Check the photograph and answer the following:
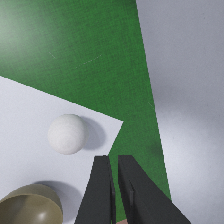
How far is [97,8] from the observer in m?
0.181

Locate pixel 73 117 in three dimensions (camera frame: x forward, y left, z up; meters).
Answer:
(0.173, 0.062, -0.009)

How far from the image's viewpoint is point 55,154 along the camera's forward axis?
0.224 metres

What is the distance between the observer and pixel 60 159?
0.754 ft

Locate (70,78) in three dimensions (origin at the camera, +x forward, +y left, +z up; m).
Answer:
(0.197, 0.077, 0.060)

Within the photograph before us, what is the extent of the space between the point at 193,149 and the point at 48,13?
1.442 m

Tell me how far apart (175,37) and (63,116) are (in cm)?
103.6

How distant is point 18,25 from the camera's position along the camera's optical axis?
0.161 metres

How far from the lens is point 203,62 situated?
987mm

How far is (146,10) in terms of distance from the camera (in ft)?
2.622

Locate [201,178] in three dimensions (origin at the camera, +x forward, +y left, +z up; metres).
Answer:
(1.334, -0.922, -0.709)

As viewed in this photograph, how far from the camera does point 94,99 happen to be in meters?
0.216

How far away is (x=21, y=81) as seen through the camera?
18.0cm

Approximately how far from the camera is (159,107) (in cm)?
100.7

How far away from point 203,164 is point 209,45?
43.09 inches

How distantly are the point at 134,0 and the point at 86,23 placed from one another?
0.283ft
